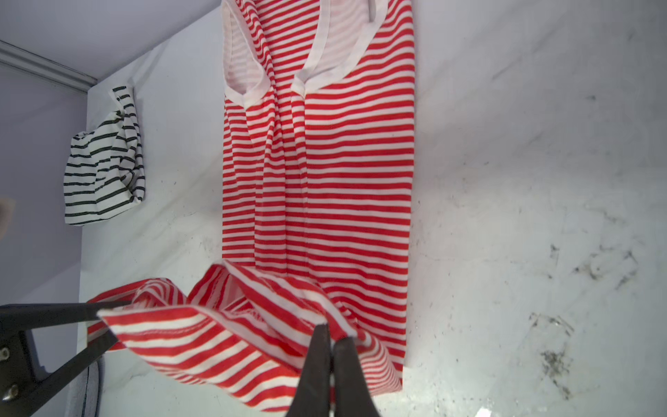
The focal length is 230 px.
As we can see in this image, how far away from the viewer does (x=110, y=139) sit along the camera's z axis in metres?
0.381

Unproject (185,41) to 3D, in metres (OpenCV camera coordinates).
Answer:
(-0.227, -0.240, 0.349)

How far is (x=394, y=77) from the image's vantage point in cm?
20.4

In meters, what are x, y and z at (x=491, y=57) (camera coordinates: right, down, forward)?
(0.120, -0.108, 0.178)

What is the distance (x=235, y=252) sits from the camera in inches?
11.20

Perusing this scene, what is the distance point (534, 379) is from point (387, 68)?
0.245 metres

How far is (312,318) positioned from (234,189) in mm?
225

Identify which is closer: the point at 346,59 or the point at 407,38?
the point at 407,38

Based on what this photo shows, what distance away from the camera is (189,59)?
343 mm

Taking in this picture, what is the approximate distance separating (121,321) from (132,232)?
14.80 inches

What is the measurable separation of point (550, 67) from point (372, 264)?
0.185m

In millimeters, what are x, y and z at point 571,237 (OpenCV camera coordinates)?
(156, 18, 157)

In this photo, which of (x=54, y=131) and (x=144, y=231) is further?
(x=54, y=131)

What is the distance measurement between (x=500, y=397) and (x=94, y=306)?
291 millimetres

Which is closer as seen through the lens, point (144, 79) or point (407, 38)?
point (407, 38)

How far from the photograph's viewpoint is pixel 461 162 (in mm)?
185

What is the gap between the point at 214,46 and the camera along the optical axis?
32.0 centimetres

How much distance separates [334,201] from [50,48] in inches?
25.06

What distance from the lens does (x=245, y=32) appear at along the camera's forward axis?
0.272 metres

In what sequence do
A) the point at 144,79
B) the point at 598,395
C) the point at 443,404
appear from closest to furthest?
the point at 598,395 → the point at 443,404 → the point at 144,79

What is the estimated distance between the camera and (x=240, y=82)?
0.972 feet

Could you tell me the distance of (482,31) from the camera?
181 millimetres

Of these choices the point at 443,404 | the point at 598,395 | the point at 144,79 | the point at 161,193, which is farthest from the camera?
the point at 144,79
